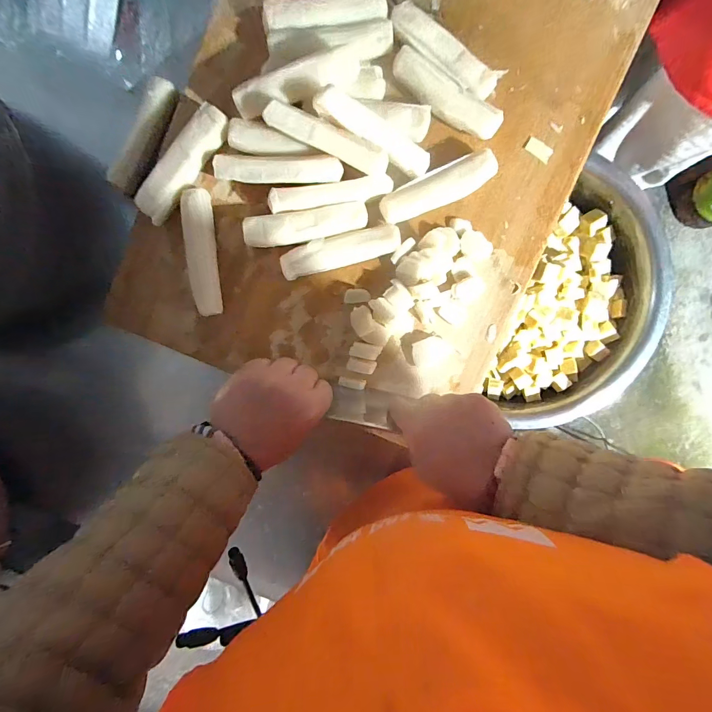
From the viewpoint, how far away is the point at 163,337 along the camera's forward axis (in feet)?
1.436

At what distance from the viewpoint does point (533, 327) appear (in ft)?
2.208

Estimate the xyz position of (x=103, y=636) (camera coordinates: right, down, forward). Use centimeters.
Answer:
(-14.5, 16.1, 21.8)

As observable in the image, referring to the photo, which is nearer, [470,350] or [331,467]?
[470,350]

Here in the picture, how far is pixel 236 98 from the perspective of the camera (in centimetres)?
37.8

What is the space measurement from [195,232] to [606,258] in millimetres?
682

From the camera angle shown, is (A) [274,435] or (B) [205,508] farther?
(A) [274,435]

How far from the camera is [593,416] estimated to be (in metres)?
1.213

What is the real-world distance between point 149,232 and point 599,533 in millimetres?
488

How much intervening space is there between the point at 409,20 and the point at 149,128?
0.294 meters

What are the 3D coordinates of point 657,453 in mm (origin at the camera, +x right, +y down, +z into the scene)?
(951, 308, 1198)

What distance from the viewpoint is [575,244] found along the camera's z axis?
0.698 metres

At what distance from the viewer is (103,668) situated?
219mm

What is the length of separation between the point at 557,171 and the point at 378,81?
0.219m

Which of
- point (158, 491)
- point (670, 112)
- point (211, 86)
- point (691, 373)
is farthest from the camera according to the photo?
point (691, 373)

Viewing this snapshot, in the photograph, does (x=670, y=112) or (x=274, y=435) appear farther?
(x=670, y=112)

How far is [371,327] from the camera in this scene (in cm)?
42.1

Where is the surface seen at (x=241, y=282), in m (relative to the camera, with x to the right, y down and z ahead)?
(-0.129, -0.083, 0.431)

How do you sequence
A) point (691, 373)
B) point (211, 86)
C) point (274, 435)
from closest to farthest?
1. point (274, 435)
2. point (211, 86)
3. point (691, 373)

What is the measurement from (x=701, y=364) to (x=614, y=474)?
1.306m

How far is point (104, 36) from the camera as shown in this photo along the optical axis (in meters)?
0.431

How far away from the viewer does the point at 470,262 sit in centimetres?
42.3

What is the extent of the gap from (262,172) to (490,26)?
0.961 ft
